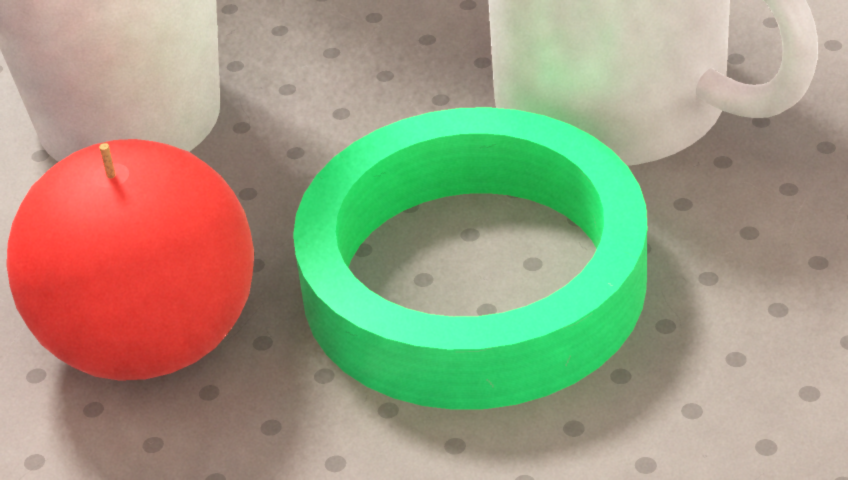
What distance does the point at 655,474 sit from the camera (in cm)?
51.2

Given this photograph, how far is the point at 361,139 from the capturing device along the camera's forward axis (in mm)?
582

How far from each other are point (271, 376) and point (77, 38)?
11.5 cm

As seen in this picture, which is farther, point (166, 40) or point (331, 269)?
point (166, 40)

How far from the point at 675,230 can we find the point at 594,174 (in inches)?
1.33

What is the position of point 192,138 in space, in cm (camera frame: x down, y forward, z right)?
(-3.2, 61.9, -7.3)

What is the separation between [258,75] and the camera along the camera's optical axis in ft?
2.122

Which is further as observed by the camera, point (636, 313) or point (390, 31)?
point (390, 31)

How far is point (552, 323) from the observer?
1.711 ft

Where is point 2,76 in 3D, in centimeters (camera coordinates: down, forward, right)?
(-5.5, 65.6, -14.1)

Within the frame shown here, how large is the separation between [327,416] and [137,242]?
0.073 meters

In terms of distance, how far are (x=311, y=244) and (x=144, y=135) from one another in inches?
3.30

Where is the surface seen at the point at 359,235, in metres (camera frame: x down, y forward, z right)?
(-0.001, 0.581, -0.019)

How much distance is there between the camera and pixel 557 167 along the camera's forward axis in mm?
576

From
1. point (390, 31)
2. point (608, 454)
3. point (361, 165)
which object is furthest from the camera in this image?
point (390, 31)

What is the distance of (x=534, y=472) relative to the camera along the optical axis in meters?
0.516

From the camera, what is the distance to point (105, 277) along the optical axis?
508 mm

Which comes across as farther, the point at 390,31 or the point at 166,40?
the point at 390,31

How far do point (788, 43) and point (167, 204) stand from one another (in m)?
0.181

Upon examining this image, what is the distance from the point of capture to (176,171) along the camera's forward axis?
0.524 m

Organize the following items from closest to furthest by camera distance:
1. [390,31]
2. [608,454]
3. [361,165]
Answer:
[608,454], [361,165], [390,31]

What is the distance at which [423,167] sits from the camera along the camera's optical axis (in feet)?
1.924
